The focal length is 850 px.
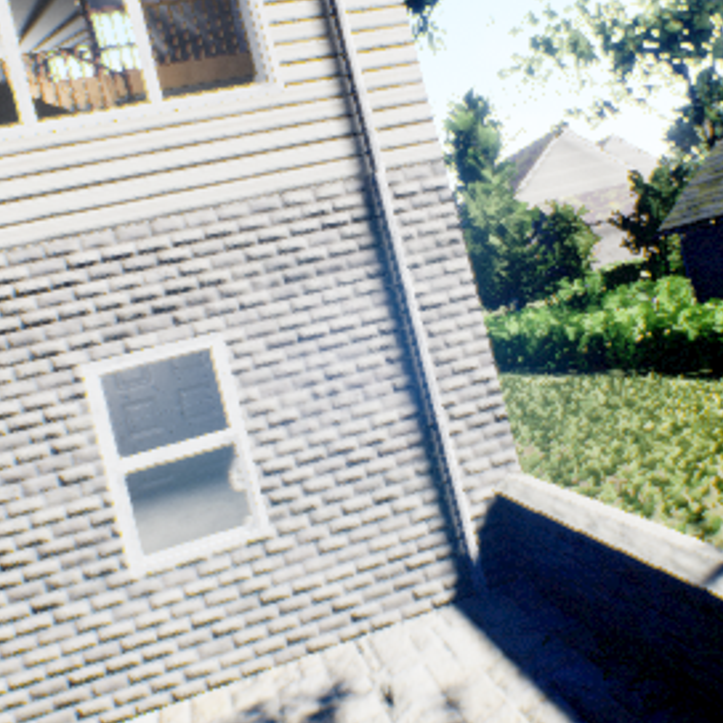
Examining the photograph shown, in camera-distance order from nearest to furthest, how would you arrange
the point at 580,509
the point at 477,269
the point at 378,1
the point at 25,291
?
the point at 580,509 < the point at 25,291 < the point at 378,1 < the point at 477,269

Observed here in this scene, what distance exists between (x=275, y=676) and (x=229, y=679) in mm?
363

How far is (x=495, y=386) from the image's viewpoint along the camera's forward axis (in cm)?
707

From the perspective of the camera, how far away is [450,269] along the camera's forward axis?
6.97m

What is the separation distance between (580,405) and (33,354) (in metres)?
11.0

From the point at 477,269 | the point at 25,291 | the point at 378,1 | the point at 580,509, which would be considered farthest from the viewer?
the point at 477,269

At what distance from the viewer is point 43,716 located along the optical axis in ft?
21.2

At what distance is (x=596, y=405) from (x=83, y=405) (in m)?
10.9

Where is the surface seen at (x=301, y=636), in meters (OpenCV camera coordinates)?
(-0.43, 2.07, 6.80)

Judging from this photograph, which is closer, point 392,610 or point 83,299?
point 83,299

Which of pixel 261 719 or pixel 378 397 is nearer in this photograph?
pixel 261 719

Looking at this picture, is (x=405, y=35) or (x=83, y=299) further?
(x=405, y=35)

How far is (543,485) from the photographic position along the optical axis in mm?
6487

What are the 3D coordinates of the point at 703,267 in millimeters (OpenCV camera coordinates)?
(9705, -2719, 23335)

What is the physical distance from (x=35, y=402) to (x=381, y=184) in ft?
9.98

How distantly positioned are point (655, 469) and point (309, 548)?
418 centimetres

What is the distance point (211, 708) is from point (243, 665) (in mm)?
428

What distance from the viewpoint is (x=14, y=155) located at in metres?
6.31

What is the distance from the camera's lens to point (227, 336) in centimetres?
664

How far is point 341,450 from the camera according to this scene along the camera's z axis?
683 cm

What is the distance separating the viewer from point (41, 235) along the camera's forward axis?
6.36m

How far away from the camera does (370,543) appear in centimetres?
689

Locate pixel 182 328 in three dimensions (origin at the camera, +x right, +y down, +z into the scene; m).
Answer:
(-1.34, -0.28, 6.57)
